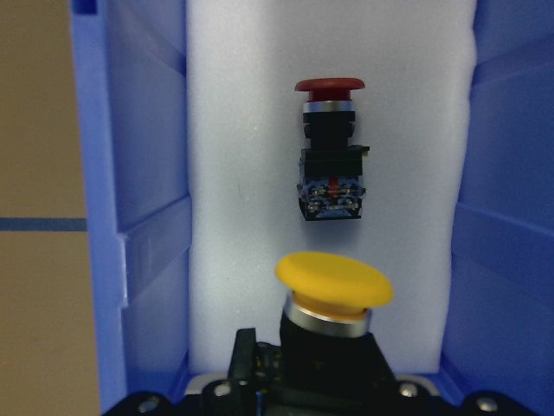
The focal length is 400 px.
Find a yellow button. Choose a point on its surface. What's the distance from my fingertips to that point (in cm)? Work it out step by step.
Where the fingertips would meet: at (310, 353), depth ~ 16.0 cm
Yellow button: at (338, 285), depth ~ 15.2 cm
Forward = object depth - fingertip depth = 15.2 - 16.0 = -0.8 cm
Right of the fingertips ~ 1.0 cm
Down from the fingertips ~ -2.9 cm
Straight-line distance = sqrt(forward**2 + right**2 + down**2) = sqrt((-0.8)**2 + 1.0**2 + (-2.9)**2) = 3.2 cm
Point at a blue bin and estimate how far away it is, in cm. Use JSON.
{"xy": [499, 335], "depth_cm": 21.7}
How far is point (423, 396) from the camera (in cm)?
11.0
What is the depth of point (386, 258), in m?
0.26
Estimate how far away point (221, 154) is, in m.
0.25
